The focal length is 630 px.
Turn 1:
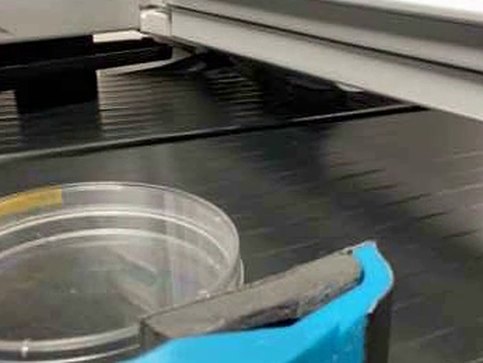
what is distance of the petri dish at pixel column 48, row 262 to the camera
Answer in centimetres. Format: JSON {"estimate_cm": 21.2}
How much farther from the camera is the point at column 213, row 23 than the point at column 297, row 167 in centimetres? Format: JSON {"estimate_cm": 7.4}
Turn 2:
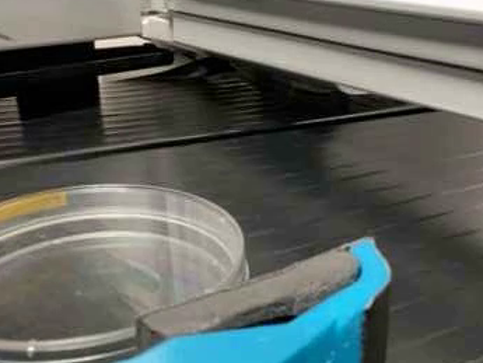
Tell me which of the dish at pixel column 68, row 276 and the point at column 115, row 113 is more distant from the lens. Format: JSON {"estimate": "point at column 115, row 113"}
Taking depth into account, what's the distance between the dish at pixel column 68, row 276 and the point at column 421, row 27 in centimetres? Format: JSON {"estimate_cm": 17.3}
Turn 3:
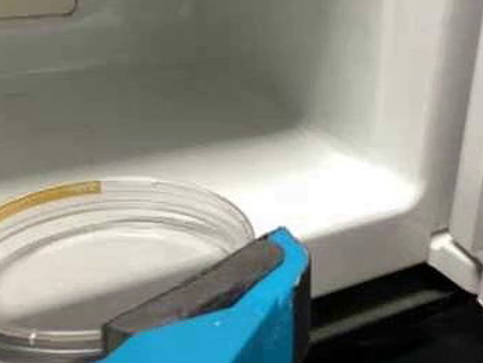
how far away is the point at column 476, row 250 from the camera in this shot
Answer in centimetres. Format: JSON {"estimate_cm": 25.4}
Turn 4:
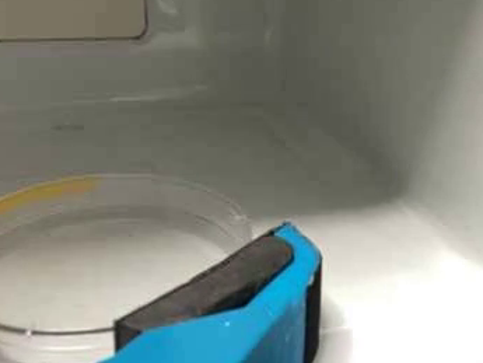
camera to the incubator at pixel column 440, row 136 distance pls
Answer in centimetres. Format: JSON {"estimate_cm": 24.3}
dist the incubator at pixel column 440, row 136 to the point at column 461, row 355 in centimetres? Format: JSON {"estimate_cm": 9.2}
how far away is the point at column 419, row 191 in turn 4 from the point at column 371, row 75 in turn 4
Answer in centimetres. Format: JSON {"estimate_cm": 6.6}
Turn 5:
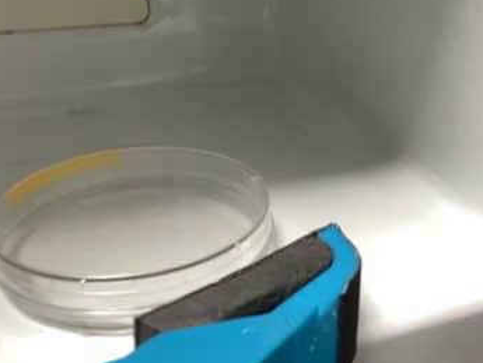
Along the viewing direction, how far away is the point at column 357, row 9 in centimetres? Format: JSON {"estimate_cm": 31.7}
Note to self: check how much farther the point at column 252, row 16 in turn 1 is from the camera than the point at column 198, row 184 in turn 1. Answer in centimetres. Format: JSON {"estimate_cm": 6.2}
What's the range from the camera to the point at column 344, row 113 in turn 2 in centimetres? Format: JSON {"estimate_cm": 40.9}
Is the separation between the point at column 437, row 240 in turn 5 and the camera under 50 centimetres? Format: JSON {"estimate": true}
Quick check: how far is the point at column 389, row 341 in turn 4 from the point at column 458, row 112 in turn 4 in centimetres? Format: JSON {"estimate_cm": 9.1}
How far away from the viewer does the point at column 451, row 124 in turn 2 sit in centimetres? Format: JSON {"estimate_cm": 38.5}
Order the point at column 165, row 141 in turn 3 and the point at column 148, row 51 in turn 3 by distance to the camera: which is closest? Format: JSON {"estimate": "point at column 165, row 141 in turn 3"}
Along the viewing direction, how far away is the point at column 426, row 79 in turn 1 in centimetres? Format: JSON {"estimate_cm": 27.0}
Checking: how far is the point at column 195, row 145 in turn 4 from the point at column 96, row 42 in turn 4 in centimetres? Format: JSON {"estimate_cm": 9.6}
